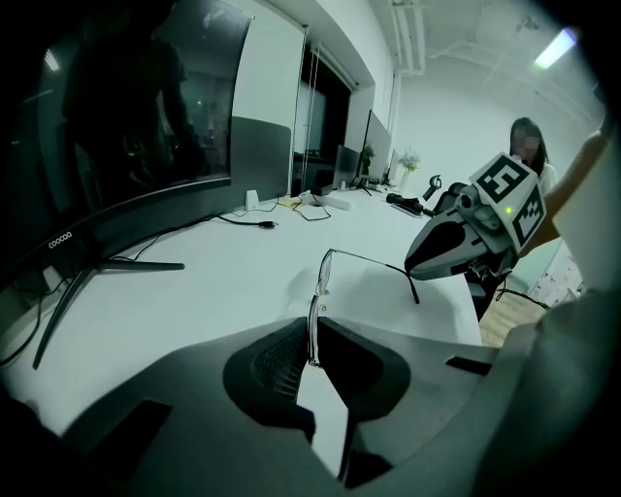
Operator: how far is the spot at pixel x=430, y=313 from the spot at pixel x=224, y=231 in real life
Robot: about 16.7 inches
Operator: The spot at pixel x=414, y=324 vs the spot at pixel x=228, y=140, which is nearer the lens?
Robot: the spot at pixel x=414, y=324
Operator: Estimate the camera's range to the spot at pixel x=193, y=132.
Robot: about 6.4 inches
Operator: Is the separation between the spot at pixel x=300, y=340 and the camera under 6 inches? Yes or no?
Robot: yes
Operator: What distance is the spot at pixel x=224, y=231 from the camera at?
Robot: about 12.1 inches
